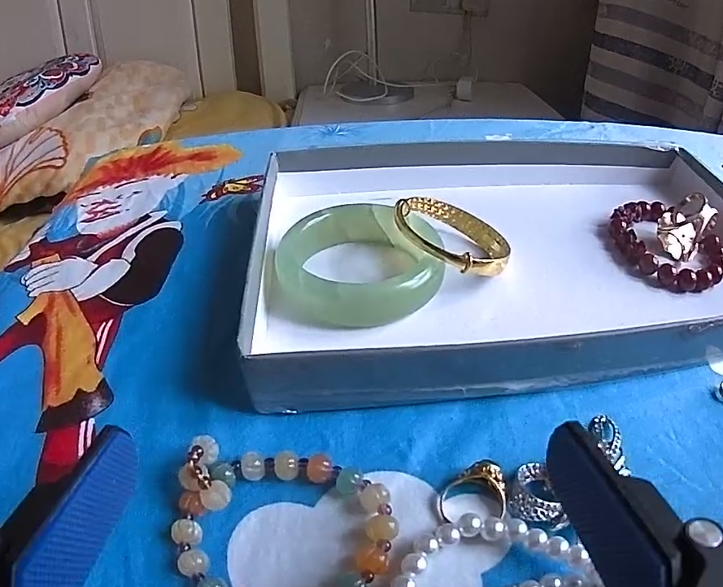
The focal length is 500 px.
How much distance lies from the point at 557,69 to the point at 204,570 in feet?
3.959

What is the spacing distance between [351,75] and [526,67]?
1.349 feet

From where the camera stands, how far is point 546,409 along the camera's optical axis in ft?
0.588

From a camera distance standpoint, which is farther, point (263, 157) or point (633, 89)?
point (633, 89)

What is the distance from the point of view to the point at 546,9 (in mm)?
948

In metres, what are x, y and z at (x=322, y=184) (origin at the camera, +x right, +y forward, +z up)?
(-0.024, 0.300, 0.066)

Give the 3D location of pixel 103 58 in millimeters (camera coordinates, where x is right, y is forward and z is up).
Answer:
(-571, 923, 527)

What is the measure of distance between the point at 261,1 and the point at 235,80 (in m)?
0.188

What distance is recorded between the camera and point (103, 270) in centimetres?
25.4

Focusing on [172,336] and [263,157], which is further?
[263,157]

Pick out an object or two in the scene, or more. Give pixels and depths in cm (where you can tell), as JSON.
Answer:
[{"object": "gold bangle", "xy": [455, 236]}, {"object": "dark red bead bracelet", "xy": [662, 264]}, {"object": "grey tray", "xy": [507, 378], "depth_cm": 17.6}, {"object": "pearl necklace", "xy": [470, 527]}, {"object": "green jade bangle", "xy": [357, 289]}, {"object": "pastel bead bracelet", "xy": [215, 536]}]

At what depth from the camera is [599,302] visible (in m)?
0.223

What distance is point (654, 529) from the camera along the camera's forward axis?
0.217 ft

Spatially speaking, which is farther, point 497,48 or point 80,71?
point 497,48

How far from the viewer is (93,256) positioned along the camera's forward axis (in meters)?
0.265

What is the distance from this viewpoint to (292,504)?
153 millimetres

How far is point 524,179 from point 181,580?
29.1 centimetres

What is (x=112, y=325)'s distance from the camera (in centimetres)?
22.0
